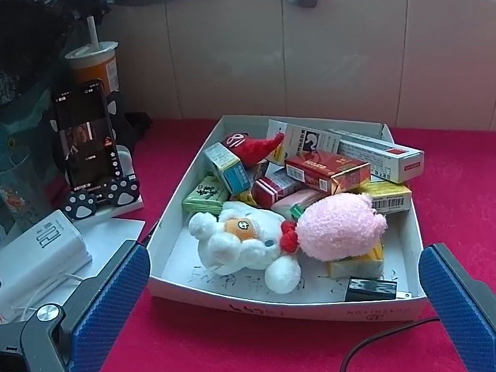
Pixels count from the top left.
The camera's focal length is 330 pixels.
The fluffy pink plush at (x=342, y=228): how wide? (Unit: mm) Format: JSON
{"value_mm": 79}
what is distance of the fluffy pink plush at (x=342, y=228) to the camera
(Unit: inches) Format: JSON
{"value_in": 10.5}
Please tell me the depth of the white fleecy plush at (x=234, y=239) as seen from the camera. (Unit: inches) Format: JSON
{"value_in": 10.3}
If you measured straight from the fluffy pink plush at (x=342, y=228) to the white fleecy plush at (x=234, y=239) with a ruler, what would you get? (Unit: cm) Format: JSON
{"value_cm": 9.0}
